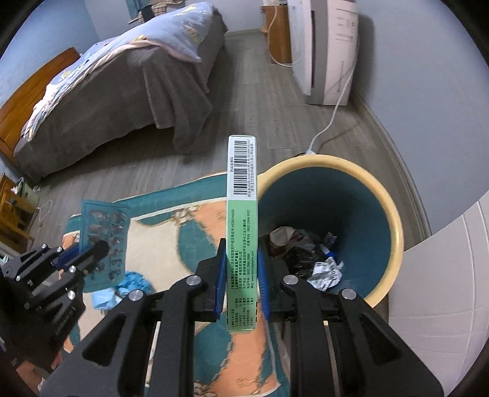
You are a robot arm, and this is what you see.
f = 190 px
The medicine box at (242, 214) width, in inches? I'd estimate 0.7 in.
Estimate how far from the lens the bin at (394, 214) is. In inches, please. The bin at (394, 214) sits about 8.8 in away.
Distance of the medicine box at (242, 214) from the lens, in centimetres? Maybe 10.7 cm.
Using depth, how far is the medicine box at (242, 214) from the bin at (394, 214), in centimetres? 26.9 cm
